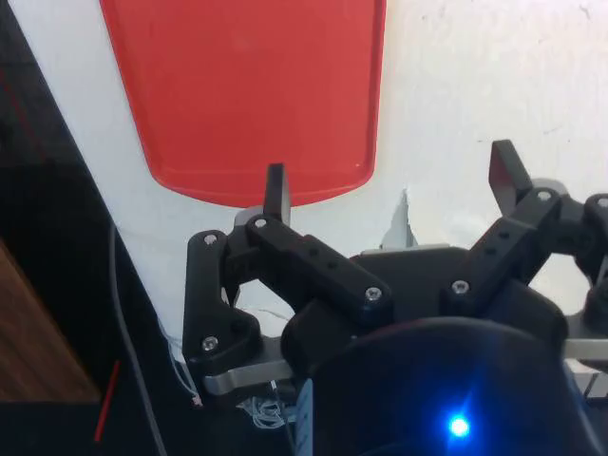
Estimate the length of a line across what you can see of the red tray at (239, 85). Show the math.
Real size ≈ 25.8 cm
Edges: (130, 103), (377, 103)
Size in the image = 377 − 130 = 247 px
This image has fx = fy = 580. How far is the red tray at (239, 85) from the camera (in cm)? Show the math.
Distance = focal length × real size ÷ size in the image = 580 × 25.8 ÷ 247 = 60.6 cm
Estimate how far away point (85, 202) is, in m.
1.682
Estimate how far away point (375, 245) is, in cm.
76.9
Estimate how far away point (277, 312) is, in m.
0.884
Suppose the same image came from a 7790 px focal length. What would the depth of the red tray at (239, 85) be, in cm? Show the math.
Distance = focal length × real size ÷ size in the image = 7790 × 25.8 ÷ 247 = 813.7 cm
